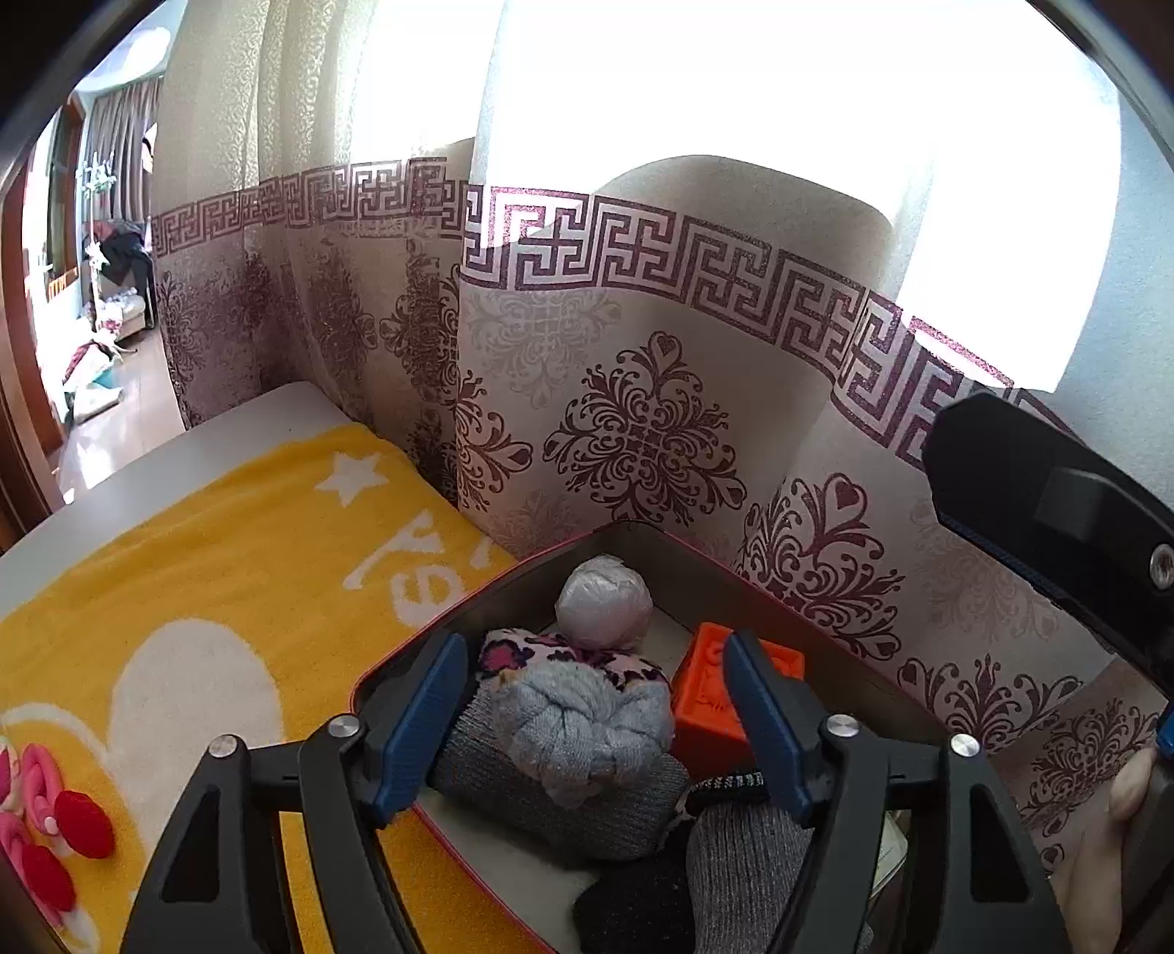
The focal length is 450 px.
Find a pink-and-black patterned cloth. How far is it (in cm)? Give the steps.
Pixel: (507, 647)
Edges: (481, 652), (658, 667)
Apparent size = √((658 - 481)² + (667 - 652)²) = 178 px
Actual size ≈ 7.9 cm
Distance = focal length × actual size / apparent size = 450 × 7.9 / 178 = 20.0 cm
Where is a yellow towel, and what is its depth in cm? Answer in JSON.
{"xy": [242, 610], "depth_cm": 21.3}
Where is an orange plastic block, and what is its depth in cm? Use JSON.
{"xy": [711, 743], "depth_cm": 16.0}
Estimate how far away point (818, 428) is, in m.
0.170
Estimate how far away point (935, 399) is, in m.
0.119
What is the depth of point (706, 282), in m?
0.208
